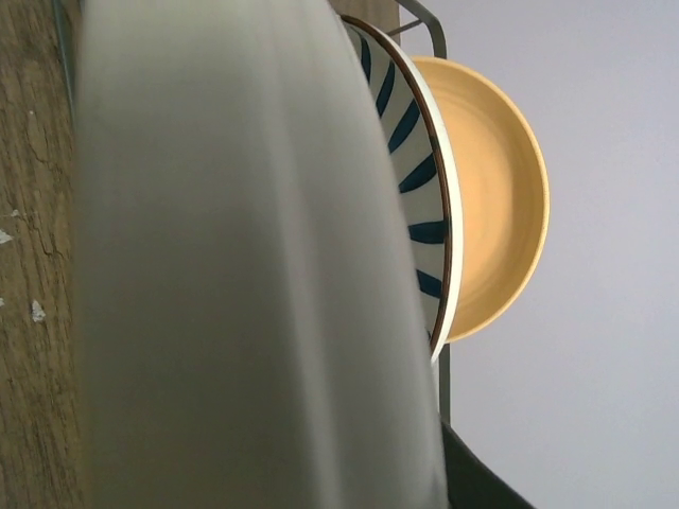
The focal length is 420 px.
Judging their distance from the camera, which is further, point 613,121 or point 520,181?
point 613,121

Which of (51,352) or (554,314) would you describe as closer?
(51,352)

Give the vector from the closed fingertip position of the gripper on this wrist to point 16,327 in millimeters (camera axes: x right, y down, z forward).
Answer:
(-152, 0, 97)

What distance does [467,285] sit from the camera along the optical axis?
281mm

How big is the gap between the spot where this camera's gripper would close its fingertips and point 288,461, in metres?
0.039

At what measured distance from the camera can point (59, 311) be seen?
0.207 meters

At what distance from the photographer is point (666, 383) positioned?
0.417m

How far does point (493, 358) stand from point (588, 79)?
0.329 m

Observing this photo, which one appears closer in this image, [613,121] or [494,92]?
[494,92]

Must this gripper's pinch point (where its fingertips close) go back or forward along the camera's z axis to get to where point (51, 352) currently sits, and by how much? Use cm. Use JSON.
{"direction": "forward", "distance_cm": 10.9}

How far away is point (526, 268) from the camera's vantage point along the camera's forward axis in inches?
9.69

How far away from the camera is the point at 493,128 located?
253 mm

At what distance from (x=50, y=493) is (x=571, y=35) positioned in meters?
0.547

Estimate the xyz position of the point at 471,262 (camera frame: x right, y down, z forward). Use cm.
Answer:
(9.1, 0.5, 28.0)

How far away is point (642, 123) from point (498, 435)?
0.395 metres

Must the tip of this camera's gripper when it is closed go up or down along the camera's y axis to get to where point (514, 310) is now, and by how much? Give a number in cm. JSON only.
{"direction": "down", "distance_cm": 3.2}

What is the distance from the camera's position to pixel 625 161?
0.403 meters

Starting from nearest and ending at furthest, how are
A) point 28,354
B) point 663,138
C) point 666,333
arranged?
point 28,354 < point 663,138 < point 666,333

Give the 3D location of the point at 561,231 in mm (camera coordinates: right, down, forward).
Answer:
(244, -25, 447)

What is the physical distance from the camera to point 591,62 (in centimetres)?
40.4

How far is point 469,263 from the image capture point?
28.1 centimetres

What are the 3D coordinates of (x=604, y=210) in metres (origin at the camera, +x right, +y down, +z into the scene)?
(0.274, -0.045, 0.421)

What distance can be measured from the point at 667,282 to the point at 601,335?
8.3cm

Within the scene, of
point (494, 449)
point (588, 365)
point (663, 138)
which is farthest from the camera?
point (494, 449)

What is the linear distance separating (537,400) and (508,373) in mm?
43

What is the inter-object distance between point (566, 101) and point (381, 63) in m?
0.305

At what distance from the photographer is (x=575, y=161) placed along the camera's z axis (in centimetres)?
42.7
